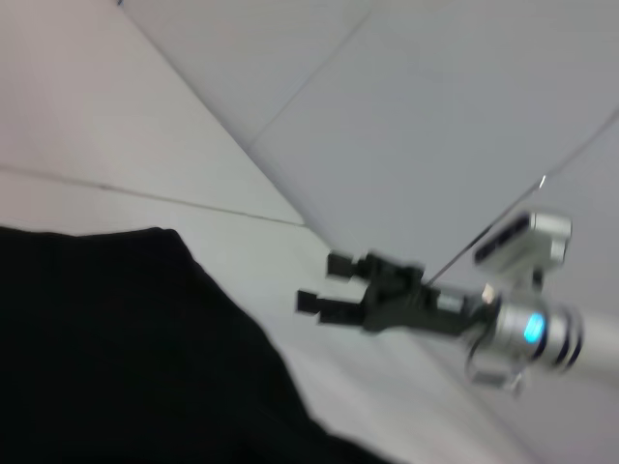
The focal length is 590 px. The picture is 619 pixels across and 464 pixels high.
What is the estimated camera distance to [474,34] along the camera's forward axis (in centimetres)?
83.6

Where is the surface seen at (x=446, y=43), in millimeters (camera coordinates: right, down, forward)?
(206, -276, 850)

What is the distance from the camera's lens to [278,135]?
94.6 centimetres

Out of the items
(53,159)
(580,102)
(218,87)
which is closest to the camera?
(53,159)

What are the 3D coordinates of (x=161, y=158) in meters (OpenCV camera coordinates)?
(-0.158, -0.087, 0.659)

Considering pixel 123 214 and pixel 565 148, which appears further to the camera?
pixel 565 148

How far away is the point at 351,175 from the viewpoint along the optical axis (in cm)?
90.4

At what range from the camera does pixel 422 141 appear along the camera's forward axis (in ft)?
2.84

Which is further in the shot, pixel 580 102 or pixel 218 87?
pixel 218 87

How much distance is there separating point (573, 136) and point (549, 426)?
0.41 m

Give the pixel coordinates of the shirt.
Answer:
[117, 349]

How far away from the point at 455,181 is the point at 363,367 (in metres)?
0.34

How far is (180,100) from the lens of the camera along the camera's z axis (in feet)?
2.92

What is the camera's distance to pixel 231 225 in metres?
0.67

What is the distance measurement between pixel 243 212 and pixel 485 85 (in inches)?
15.32

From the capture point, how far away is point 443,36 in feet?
2.79

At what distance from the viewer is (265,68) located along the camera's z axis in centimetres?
94.8

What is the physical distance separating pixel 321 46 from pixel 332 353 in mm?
516
